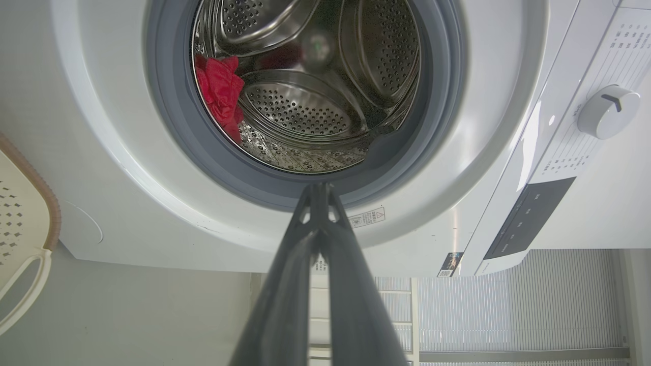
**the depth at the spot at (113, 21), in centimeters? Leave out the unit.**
24.2

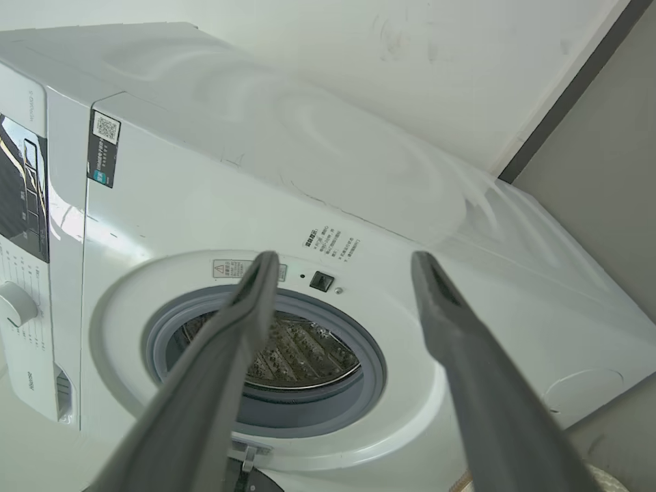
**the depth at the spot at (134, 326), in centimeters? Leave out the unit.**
43.9

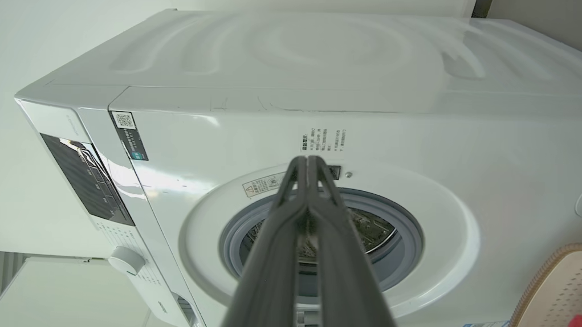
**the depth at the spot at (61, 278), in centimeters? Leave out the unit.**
153.0

